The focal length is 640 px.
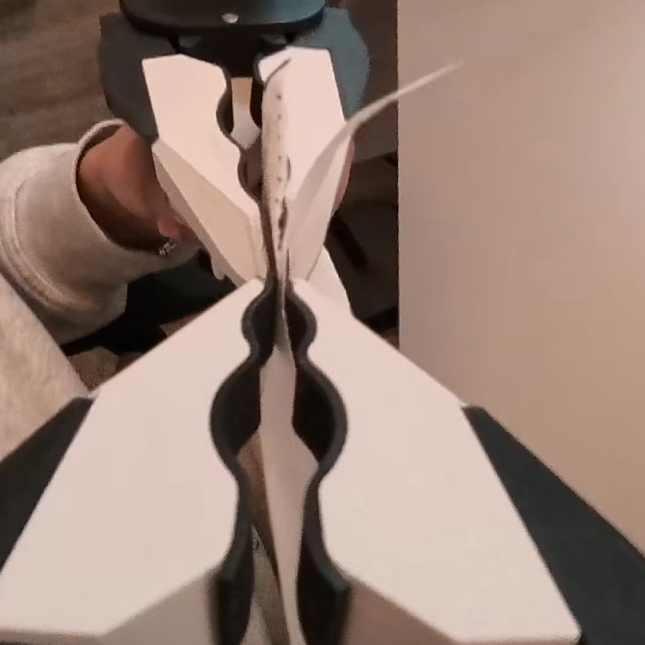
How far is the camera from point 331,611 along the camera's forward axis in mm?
73

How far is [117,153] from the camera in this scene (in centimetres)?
29.3

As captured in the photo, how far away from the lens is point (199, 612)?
0.07 m

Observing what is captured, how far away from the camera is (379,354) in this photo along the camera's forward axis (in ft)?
0.34

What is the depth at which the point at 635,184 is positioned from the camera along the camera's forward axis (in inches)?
12.36

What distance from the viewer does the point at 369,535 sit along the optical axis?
74 mm

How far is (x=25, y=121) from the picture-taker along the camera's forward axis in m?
1.56
